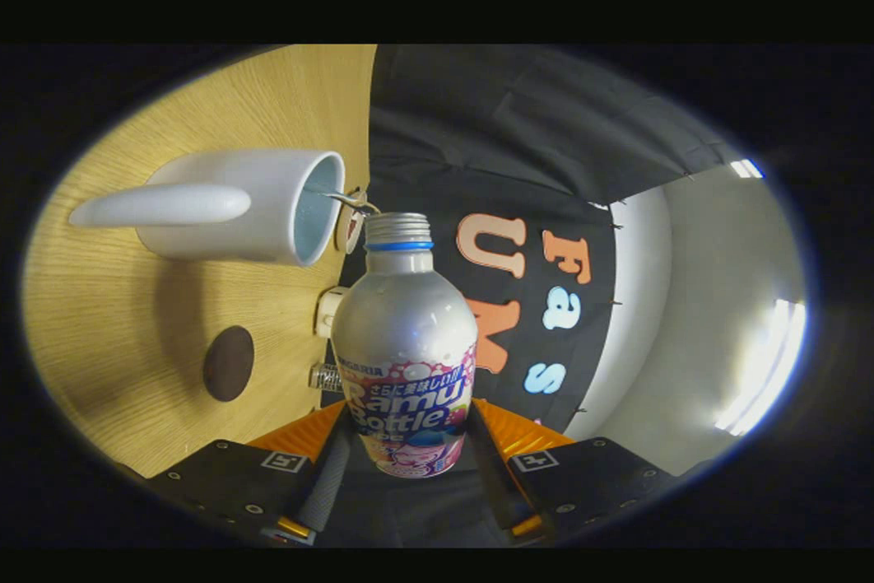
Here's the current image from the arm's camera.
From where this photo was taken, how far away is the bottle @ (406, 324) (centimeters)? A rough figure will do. Its depth is about 9 centimeters.
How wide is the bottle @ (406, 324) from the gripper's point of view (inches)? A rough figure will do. That'd be about 2 inches.
